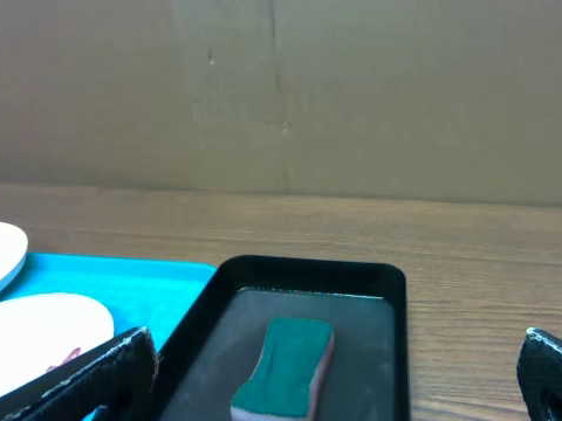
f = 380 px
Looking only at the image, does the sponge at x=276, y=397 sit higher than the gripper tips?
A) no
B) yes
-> A)
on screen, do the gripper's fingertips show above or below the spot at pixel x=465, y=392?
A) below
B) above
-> B)
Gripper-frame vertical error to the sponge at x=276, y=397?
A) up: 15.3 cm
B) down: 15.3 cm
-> B)
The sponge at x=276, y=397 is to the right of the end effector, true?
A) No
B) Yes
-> A)
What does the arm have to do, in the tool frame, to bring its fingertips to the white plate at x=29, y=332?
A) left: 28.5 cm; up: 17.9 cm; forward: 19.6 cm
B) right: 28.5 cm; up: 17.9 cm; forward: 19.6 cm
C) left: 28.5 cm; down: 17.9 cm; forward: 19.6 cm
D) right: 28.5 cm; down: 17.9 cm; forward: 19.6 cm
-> C)
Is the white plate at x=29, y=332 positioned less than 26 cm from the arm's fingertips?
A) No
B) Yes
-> A)
